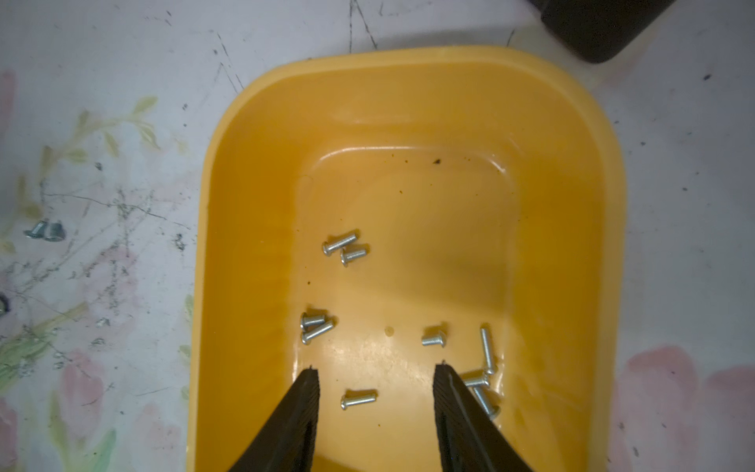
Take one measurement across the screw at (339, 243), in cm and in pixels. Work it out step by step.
True span ≈ 2.4 cm
Endpoints: (323, 250), (357, 237)
Span in pixels = √((357 − 323)² + (250 − 237)²) = 36 px
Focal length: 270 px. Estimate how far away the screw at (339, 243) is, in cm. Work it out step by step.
Depth = focal length × true span / span in pixels = 270 × 2.4 / 36 = 18.0 cm
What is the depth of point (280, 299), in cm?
17.5
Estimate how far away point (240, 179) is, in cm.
13.5
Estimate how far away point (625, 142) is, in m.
0.137
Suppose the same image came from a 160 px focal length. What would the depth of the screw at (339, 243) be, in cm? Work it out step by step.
Depth = focal length × true span / span in pixels = 160 × 2.4 / 36 = 10.7 cm
